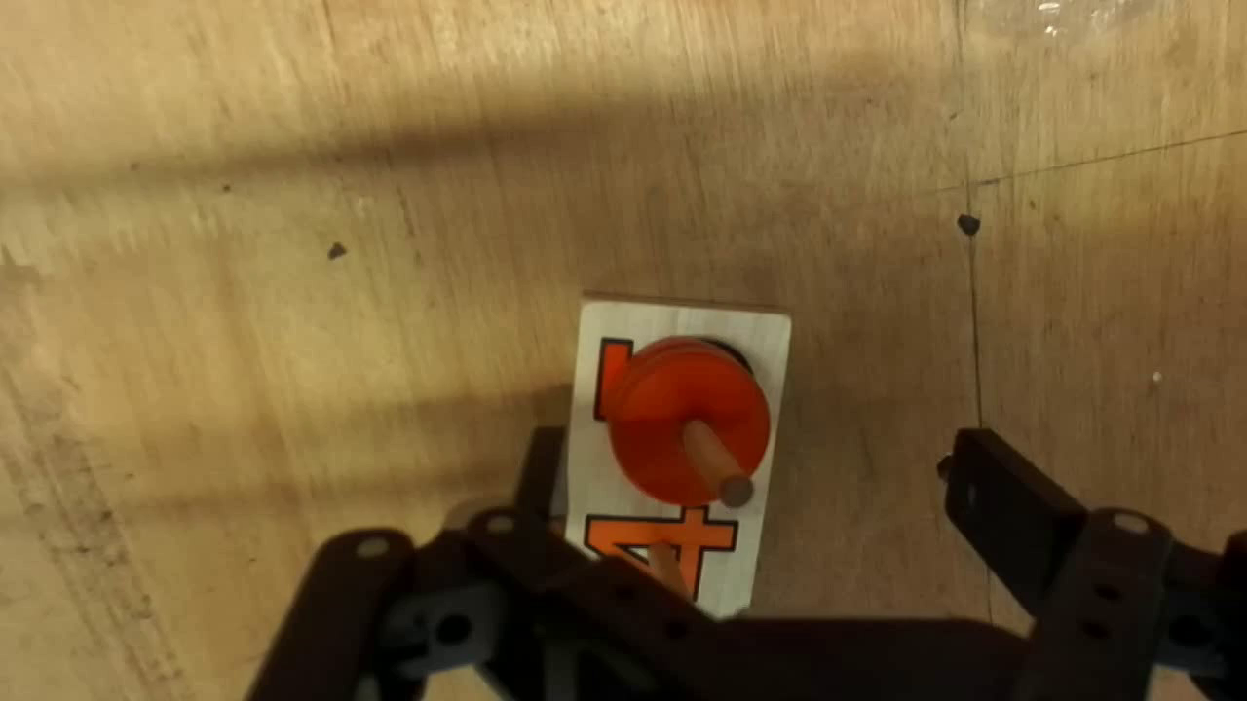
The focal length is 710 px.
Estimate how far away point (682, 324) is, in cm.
18.6
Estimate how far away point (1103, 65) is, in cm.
18.4
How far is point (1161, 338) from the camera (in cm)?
20.4
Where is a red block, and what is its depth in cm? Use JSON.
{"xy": [688, 429], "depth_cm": 17.8}
